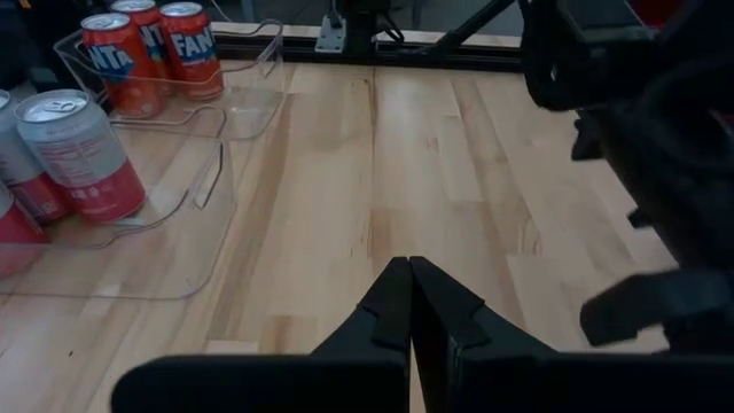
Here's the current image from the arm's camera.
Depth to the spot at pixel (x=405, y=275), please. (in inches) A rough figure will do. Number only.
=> 3
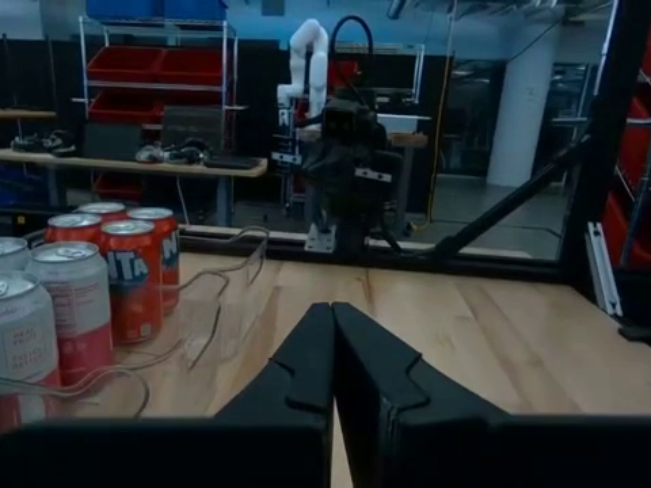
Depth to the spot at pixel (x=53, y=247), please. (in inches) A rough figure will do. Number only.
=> 15
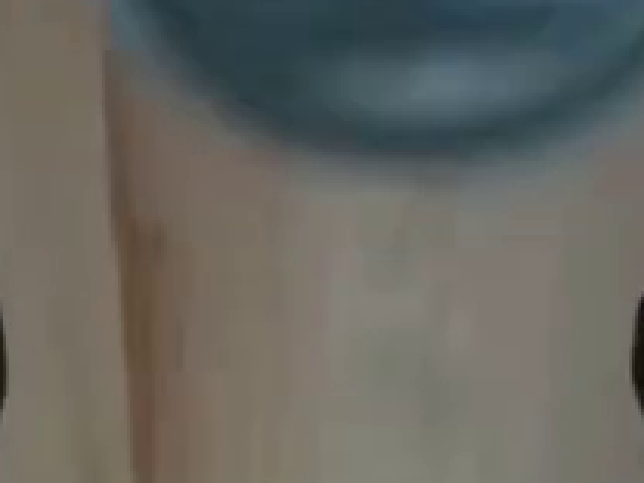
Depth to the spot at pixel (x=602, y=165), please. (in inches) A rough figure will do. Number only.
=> 9
